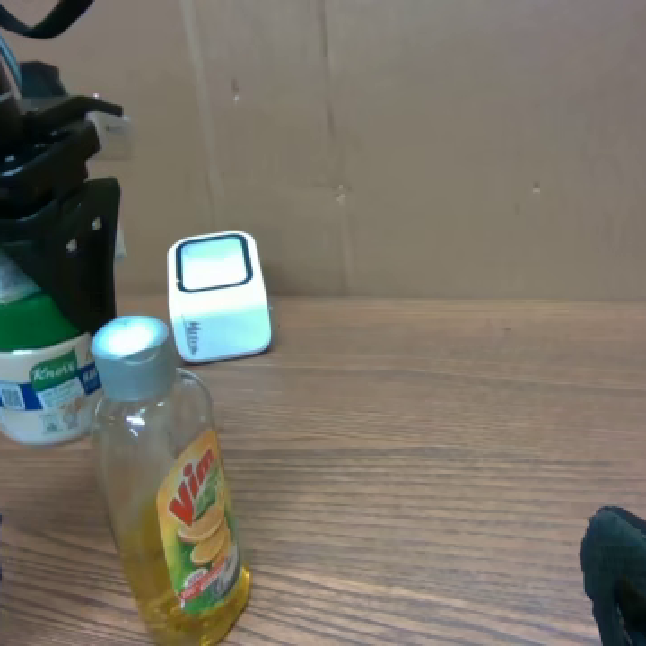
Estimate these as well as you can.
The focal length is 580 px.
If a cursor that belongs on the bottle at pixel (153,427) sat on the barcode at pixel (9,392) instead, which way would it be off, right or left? Left
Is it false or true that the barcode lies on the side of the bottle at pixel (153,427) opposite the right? True
